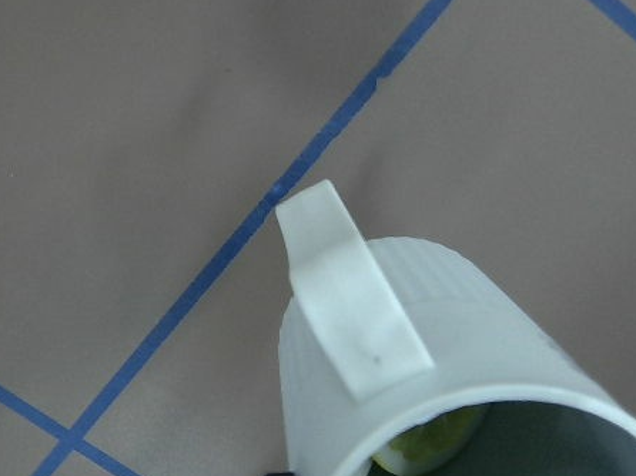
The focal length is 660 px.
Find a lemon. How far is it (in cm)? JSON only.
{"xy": [429, 445], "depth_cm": 21.6}
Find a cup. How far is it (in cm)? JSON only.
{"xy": [397, 338], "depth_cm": 14.5}
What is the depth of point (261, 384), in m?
0.402
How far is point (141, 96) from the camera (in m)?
0.358
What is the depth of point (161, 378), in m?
0.402
